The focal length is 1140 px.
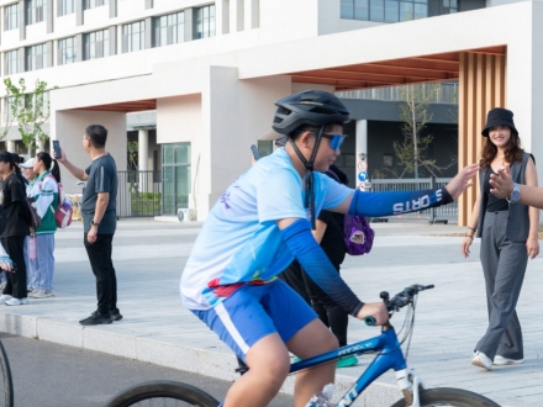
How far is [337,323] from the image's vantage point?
8.12 meters

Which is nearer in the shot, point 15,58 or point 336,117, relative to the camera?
point 336,117

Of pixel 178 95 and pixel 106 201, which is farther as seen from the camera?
pixel 178 95

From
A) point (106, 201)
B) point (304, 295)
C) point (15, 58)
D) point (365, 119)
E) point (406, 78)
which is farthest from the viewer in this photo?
point (15, 58)

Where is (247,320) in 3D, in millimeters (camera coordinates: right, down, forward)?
(-94, 453, 4447)

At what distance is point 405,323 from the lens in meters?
4.53

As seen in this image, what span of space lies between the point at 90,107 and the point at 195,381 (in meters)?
34.6

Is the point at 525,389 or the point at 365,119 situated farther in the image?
the point at 365,119

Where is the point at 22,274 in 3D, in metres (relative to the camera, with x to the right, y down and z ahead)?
(-2.93, 0.84, 13.50)

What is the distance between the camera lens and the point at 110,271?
37.6 feet

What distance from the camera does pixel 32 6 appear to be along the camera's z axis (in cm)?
7116

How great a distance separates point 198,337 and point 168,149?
29162mm

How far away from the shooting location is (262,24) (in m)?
51.2

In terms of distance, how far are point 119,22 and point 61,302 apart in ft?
165

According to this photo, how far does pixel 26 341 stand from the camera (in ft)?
37.9

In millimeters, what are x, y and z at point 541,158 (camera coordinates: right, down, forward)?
(6205, -1037, 26283)

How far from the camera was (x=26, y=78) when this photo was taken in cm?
7217

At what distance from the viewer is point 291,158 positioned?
4452mm

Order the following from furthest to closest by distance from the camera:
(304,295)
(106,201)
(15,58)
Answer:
(15,58)
(106,201)
(304,295)

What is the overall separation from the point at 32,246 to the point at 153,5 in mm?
46268

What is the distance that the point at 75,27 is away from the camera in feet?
217

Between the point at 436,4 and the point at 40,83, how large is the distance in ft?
61.6

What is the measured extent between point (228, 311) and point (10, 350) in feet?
22.2
